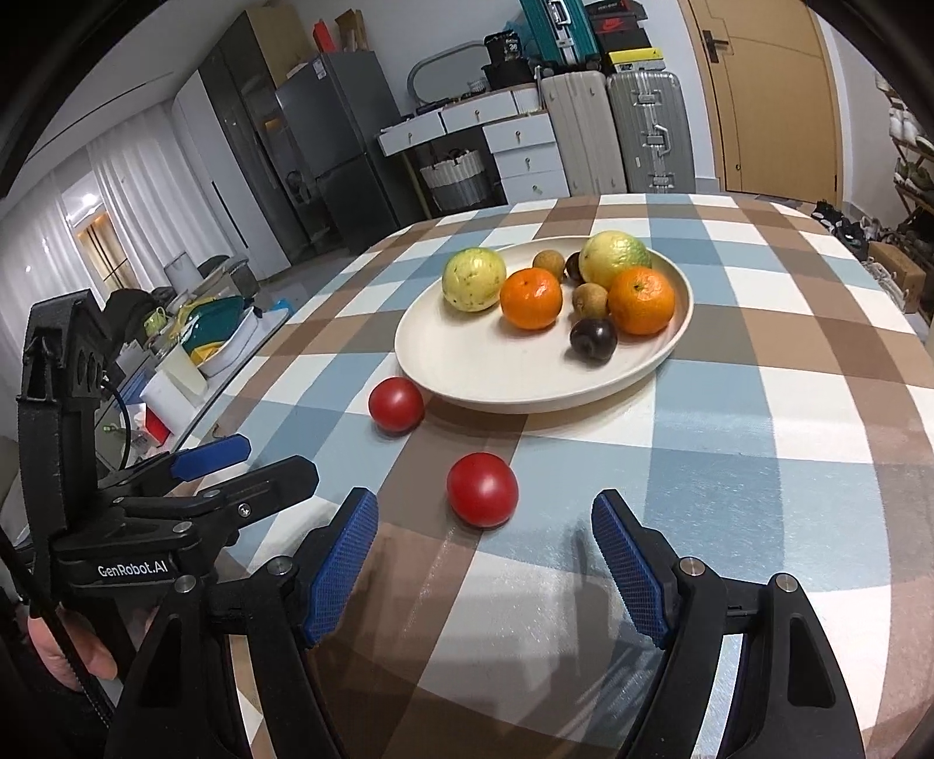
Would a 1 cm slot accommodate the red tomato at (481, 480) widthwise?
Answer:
Nope
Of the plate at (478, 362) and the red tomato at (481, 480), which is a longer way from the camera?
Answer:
plate
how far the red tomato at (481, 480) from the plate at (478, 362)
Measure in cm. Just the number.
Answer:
10.9
